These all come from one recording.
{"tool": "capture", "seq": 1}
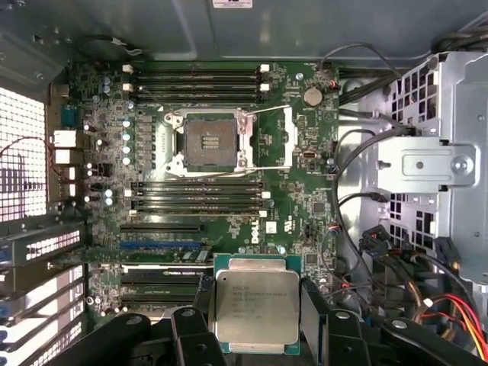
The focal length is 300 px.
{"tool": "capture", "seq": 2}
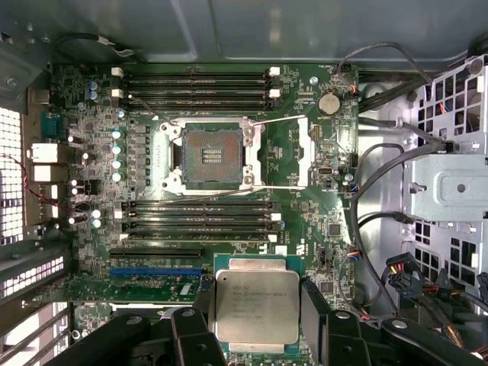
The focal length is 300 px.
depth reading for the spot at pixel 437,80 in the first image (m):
0.261
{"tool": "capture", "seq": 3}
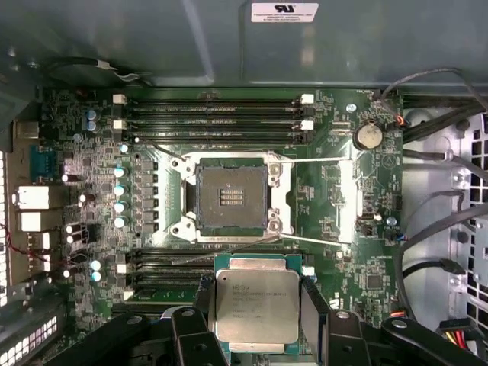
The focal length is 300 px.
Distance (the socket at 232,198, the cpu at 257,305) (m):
0.113
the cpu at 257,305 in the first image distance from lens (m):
0.153
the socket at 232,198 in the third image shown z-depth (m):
0.252
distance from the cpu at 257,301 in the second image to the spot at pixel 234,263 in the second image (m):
0.022
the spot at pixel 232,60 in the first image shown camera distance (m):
0.335
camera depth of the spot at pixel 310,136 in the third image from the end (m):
0.341
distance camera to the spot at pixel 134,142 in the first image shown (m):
0.341
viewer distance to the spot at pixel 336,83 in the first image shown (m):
0.320
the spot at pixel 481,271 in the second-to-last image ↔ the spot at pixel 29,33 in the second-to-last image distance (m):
0.388
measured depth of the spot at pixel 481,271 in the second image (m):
0.223
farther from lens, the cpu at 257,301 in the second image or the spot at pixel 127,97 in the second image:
spot at pixel 127,97 in the second image
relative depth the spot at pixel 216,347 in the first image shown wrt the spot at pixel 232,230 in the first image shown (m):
-0.261
